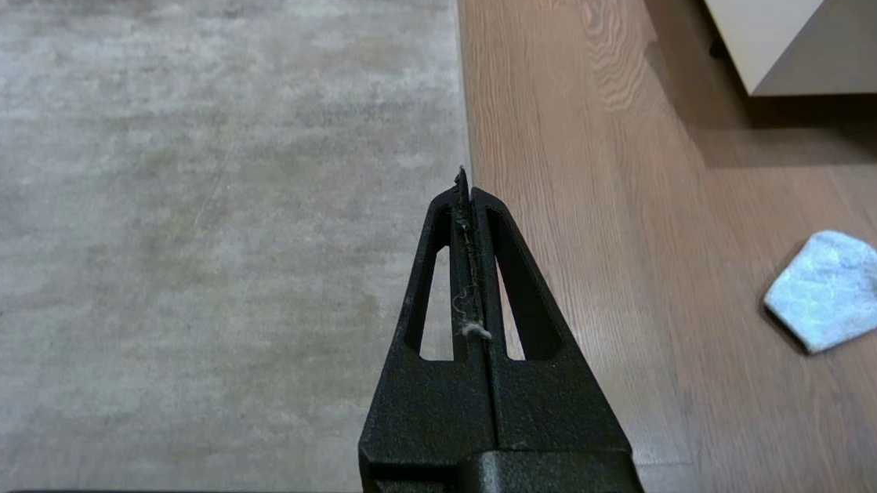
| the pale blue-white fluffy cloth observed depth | 73.5 centimeters. |
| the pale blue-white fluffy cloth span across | 16.9 centimeters. |
